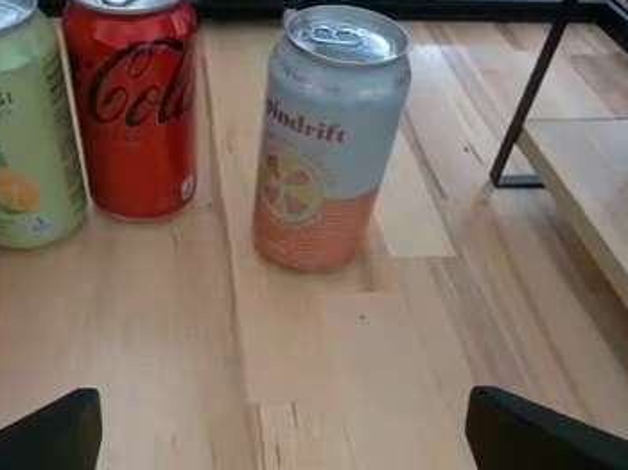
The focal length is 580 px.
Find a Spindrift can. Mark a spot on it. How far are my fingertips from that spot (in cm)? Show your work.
Where the fingertips would meet: pixel (292, 409), depth ≈ 10.9 cm
Spindrift can: pixel (331, 135), depth ≈ 25.8 cm
Forward = object depth - fingertip depth = 25.8 - 10.9 = 14.9 cm
Right of the fingertips ≈ 3.2 cm
Down from the fingertips ≈ -9.6 cm
Distance = √(forward² + right² + down²) = √(14.9² + 3.2² + (-9.6)²) = 18.0 cm
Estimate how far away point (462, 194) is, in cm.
38.3
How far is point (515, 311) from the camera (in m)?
0.32
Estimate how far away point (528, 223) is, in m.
0.37
